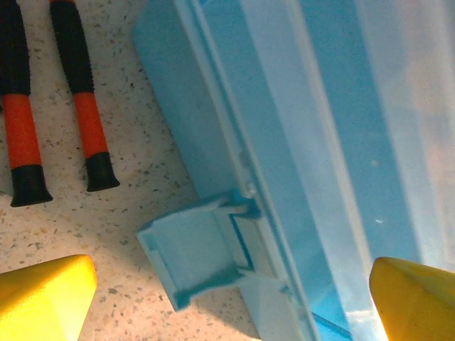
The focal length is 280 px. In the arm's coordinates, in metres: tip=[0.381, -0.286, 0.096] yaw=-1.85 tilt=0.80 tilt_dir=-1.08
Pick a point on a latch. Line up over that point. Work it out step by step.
Latch: at (206, 249)
Spot straight below the gripper: (170, 244)
Error right in the picture ≈ 0.016 m
Error up in the picture ≈ -0.003 m
Picture right, in the arm's axes = (cos(yaw), sin(yaw)) = (cos(-1.85), sin(-1.85)) = (-0.276, -0.961)
Picture up, in the arm's axes = (-sin(yaw), cos(yaw)) = (0.961, -0.276)
Move = error right × picture right + error up × picture up = 0.016 × (-0.276, -0.961) + (-0.003) × (0.961, -0.276) = (-0.007, -0.015) m
Goal = tip + move = (0.381, -0.286) + (-0.007, -0.015) = (0.374, -0.301) m
Length of the move = √((-0.007)² + (-0.015)²) = 0.017 m
Lined up to begin with (within 0.02 m)? 0.017 < 0.02, so yes
